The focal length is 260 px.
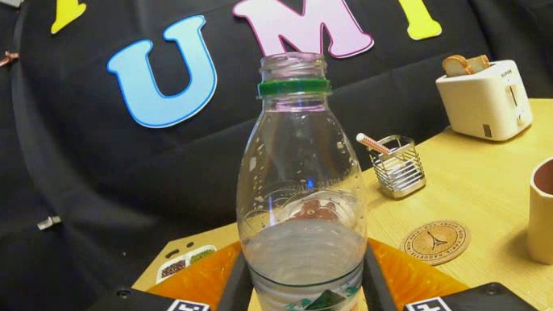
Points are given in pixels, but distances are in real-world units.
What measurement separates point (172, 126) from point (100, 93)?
269 millimetres

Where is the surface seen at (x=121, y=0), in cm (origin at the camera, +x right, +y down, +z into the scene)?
(-51.8, -52.8, 58.1)

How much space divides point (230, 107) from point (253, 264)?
22.85 inches

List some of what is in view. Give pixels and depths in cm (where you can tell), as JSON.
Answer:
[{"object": "bottle", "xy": [301, 212], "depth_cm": 9.9}, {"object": "wire holder", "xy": [399, 167]}, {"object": "toaster", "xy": [486, 98], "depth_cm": 37.1}, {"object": "coaster", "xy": [436, 242], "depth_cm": 27.0}]

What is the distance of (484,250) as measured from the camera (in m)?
0.21

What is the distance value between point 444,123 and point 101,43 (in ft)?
3.62

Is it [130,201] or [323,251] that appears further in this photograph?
[130,201]

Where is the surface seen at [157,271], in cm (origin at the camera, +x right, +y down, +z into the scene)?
(-28.7, 31.5, 52.0)

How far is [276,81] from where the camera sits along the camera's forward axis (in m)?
0.10

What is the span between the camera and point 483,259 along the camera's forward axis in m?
0.20

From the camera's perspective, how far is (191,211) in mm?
708

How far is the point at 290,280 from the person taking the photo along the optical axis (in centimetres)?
10.1

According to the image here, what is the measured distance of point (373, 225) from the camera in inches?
14.94

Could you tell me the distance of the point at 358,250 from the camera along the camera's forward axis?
0.345 ft

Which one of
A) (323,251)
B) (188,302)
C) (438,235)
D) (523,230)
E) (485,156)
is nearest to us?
(188,302)

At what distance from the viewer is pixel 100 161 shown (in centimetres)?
65.6

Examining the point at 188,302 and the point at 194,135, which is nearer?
the point at 188,302

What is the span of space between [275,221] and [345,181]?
0.109ft
